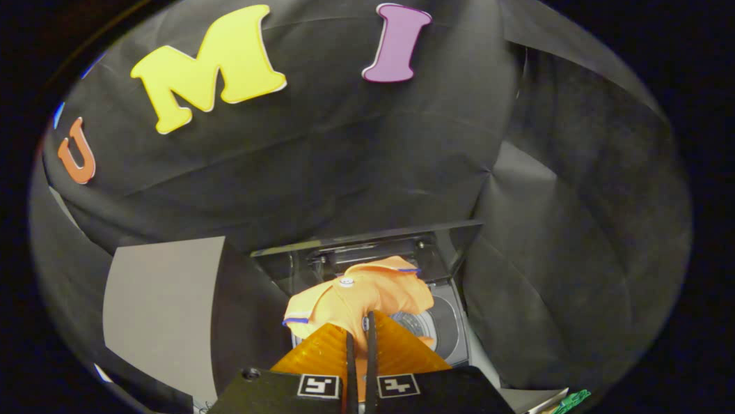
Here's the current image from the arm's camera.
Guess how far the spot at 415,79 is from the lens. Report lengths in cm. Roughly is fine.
48 centimetres
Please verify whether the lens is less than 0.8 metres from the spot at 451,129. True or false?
True
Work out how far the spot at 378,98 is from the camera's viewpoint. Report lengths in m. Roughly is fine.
0.52 metres
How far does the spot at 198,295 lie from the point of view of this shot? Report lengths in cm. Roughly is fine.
22 centimetres
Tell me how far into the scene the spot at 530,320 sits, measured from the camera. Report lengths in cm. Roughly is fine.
55 centimetres
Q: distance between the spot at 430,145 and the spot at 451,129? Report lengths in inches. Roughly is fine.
4 inches
